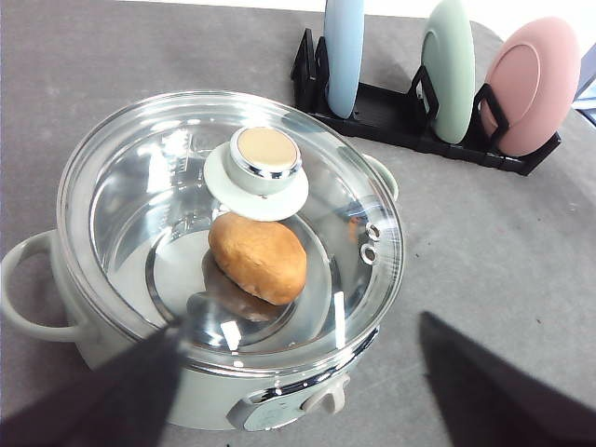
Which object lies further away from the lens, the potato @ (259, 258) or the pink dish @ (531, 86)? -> the pink dish
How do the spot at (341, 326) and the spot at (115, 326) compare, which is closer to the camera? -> the spot at (115, 326)
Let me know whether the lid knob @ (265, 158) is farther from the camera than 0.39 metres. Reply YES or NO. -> NO
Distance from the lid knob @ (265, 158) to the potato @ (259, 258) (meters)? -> 0.10 metres
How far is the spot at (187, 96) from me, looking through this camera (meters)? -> 0.35 metres
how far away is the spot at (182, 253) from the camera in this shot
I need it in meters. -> 0.38 metres
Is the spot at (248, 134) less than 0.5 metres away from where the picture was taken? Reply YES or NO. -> YES
